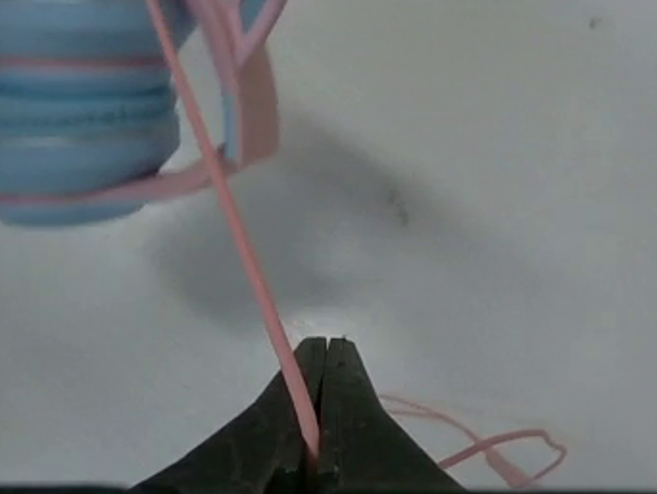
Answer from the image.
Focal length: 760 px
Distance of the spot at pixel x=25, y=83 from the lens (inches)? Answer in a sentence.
Measured from the camera, the spot at pixel x=25, y=83 is 10.1 inches away.

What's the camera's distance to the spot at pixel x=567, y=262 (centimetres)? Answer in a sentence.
The distance between the lens and the spot at pixel x=567, y=262 is 43.3 centimetres.

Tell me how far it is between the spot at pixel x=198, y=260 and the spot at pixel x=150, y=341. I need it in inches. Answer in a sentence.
The actual distance between the spot at pixel x=198, y=260 and the spot at pixel x=150, y=341 is close to 2.2 inches.

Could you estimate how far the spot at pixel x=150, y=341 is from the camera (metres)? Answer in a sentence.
The distance between the lens and the spot at pixel x=150, y=341 is 0.457 metres.

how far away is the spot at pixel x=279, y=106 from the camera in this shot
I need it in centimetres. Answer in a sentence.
The spot at pixel x=279, y=106 lies at roughly 47.5 centimetres from the camera.

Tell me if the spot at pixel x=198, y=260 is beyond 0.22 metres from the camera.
yes

